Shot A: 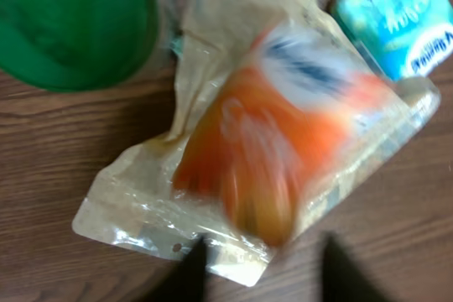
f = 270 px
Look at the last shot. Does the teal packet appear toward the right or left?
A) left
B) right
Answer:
B) right
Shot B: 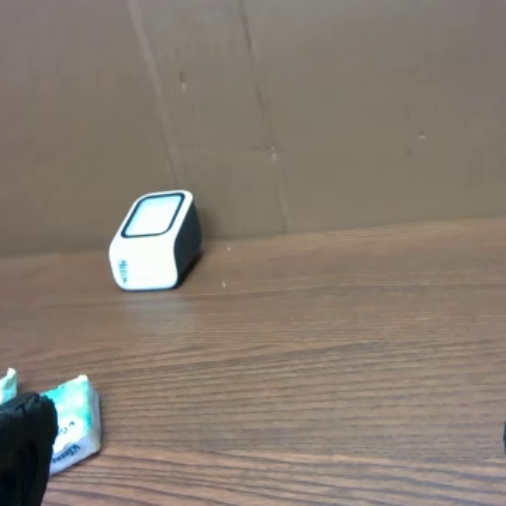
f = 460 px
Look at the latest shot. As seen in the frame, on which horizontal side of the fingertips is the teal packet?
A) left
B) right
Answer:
A) left
